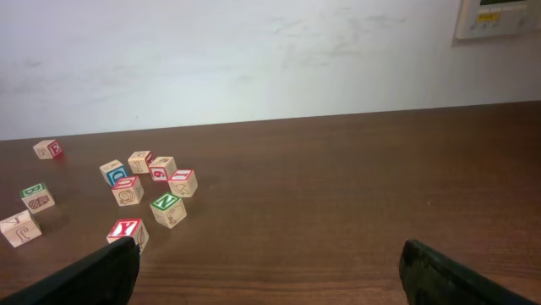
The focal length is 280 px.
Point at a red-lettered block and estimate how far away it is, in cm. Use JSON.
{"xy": [130, 228], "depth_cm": 31.7}
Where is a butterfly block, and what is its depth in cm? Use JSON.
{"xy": [36, 197], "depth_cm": 40.7}
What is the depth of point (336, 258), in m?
0.292
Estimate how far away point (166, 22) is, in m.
0.541
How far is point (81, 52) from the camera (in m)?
0.575
